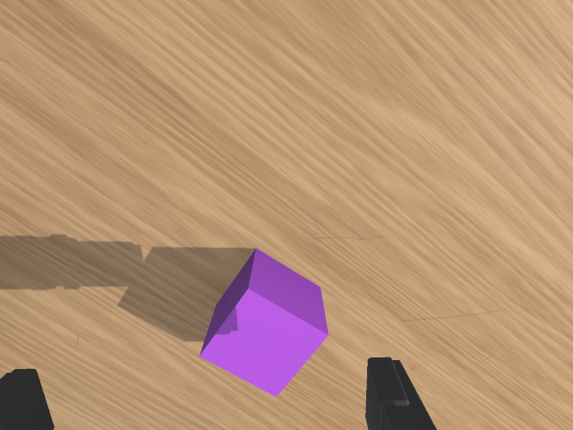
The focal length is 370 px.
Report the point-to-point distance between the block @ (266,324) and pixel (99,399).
approx. 13.5 centimetres
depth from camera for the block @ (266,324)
approx. 15.2 centimetres
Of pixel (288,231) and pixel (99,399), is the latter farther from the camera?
yes
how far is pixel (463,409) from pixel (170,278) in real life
approx. 18.5 centimetres
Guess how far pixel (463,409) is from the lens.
approx. 21.8 centimetres
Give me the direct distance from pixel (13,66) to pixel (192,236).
approx. 10.5 centimetres
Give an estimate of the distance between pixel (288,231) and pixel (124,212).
approx. 8.0 centimetres
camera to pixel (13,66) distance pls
approx. 15.7 centimetres
